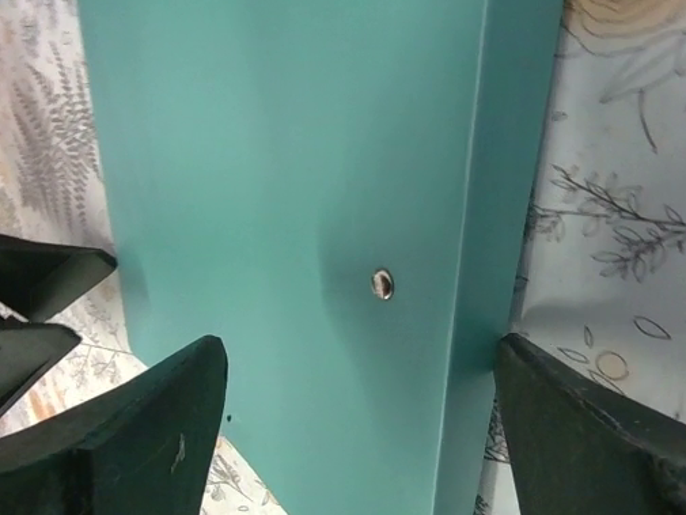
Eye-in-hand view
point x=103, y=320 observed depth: 36 cm.
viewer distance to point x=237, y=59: 19 cm.
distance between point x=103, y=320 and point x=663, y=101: 33 cm.
